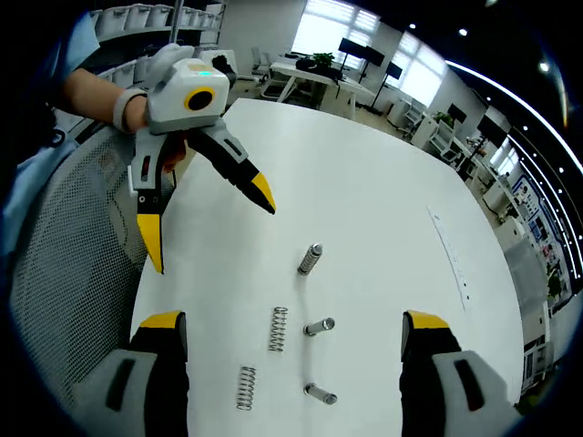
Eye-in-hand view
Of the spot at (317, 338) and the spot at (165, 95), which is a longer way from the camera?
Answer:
spot at (317, 338)
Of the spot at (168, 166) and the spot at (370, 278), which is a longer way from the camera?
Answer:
spot at (370, 278)
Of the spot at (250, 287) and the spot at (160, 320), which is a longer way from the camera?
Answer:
spot at (250, 287)
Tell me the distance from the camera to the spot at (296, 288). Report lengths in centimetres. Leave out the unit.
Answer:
24
